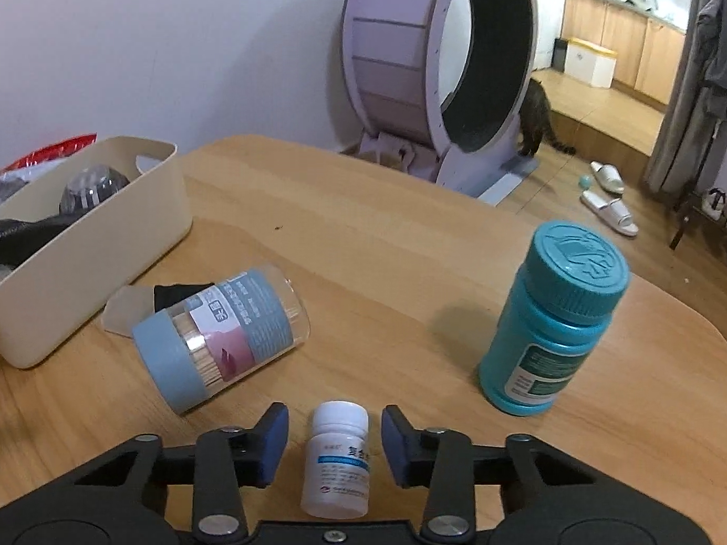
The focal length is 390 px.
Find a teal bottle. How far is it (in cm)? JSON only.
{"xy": [570, 282], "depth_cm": 12.0}
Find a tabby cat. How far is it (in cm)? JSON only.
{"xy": [535, 114], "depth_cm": 127.1}
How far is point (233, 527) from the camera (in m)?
0.055
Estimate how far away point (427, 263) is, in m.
0.258
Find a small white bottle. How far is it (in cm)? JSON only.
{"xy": [337, 476], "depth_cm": 14.2}
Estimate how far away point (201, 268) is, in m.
0.265
